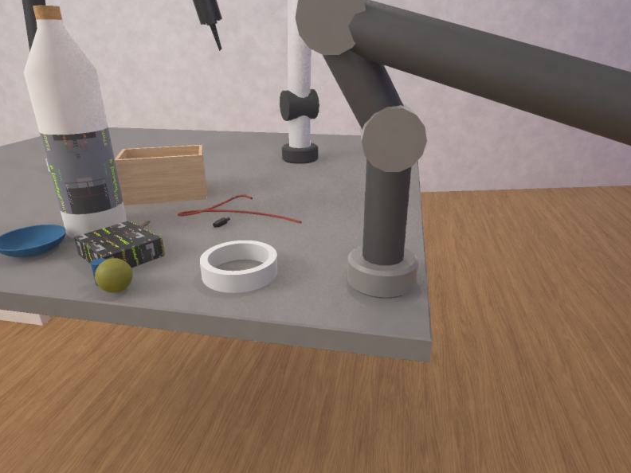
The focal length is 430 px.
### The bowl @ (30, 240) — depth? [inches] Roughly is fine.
Around 25 in.

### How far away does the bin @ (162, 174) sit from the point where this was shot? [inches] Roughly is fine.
30 in or so.

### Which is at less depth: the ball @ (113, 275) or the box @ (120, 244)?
The ball sits closer.

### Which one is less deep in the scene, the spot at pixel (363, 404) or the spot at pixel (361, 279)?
The spot at pixel (361, 279) is nearer the lens.

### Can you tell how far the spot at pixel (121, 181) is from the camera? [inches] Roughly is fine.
I'd estimate 30 in.

